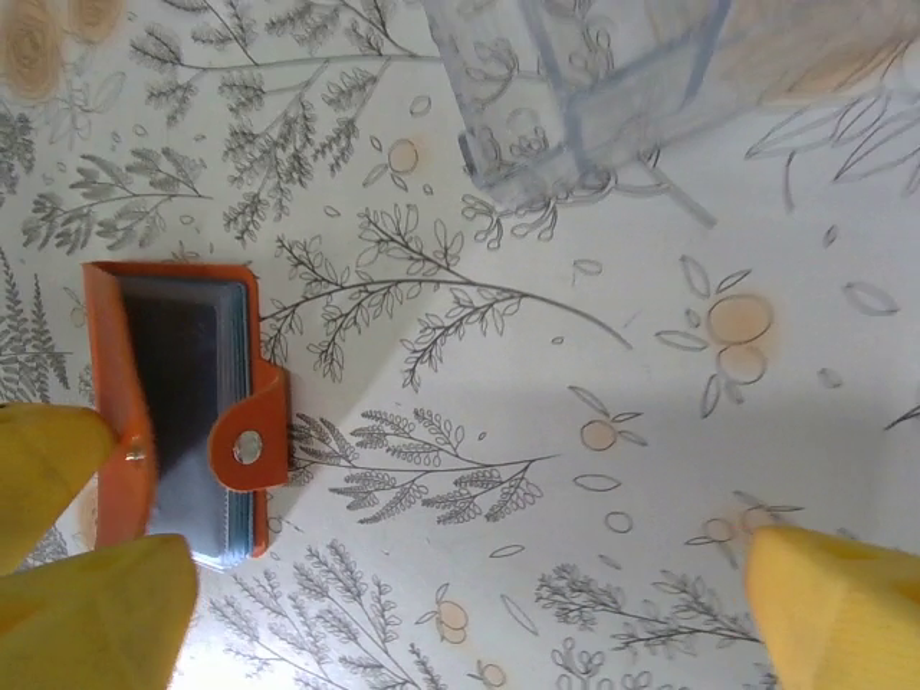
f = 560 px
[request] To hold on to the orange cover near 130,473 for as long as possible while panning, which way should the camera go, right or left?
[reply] Left.
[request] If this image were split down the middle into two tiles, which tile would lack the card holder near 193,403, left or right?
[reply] Right.
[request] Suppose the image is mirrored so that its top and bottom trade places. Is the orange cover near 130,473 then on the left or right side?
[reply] Left.
